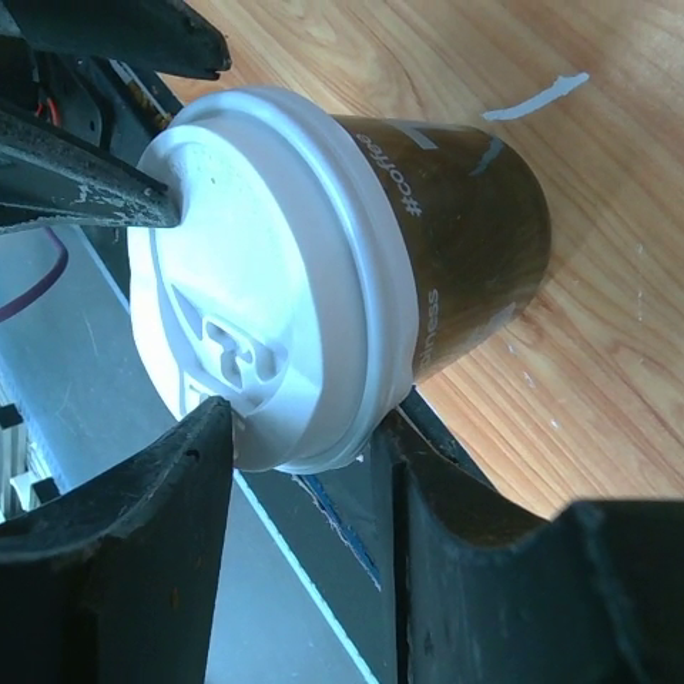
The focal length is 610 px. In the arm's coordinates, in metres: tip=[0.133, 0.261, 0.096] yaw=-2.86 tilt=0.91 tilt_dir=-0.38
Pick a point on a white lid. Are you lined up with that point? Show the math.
White lid: pixel (251, 305)
Where the gripper would land if lowered straight down: (496, 325)
Offset right in the image: about -0.001 m
Offset up in the image: about 0.030 m
Image right, in the arm's axes = (cos(yaw), sin(yaw)) = (cos(-2.86), sin(-2.86)) = (-0.961, -0.278)
Image up, in the arm's axes = (-sin(yaw), cos(yaw)) = (0.278, -0.961)
Move = offset right * image right + offset up * image up = -0.001 * (-0.961, -0.278) + 0.030 * (0.278, -0.961) = (0.009, -0.029) m
Goal = tip + move = (0.133, 0.261) + (0.009, -0.029) = (0.142, 0.232) m
Distance to move = sqrt(0.009^2 + (-0.029)^2) = 0.030 m
Lined up (within 0.02 m)? 0.030 >= 0.02, so no
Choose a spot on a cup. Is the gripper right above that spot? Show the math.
Cup: pixel (352, 255)
Where the gripper would land if lowered straight down: (496, 325)
Offset right in the image: about 0.023 m (as if seen from straight overhead; perspective puts the point's pixel left of the landing spot)
Offset up in the image: about 0.044 m
Image right, in the arm's axes = (cos(yaw), sin(yaw)) = (cos(-2.86), sin(-2.86)) = (-0.961, -0.278)
Image up, in the arm's axes = (-sin(yaw), cos(yaw)) = (0.278, -0.961)
Move = offset right * image right + offset up * image up = 0.023 * (-0.961, -0.278) + 0.044 * (0.278, -0.961) = (-0.010, -0.049) m
Goal = tip + move = (0.133, 0.261) + (-0.010, -0.049) = (0.123, 0.212) m
Distance to move = sqrt((-0.010)^2 + (-0.049)^2) = 0.050 m
Lined up (within 0.02 m)? 0.050 >= 0.02, so no
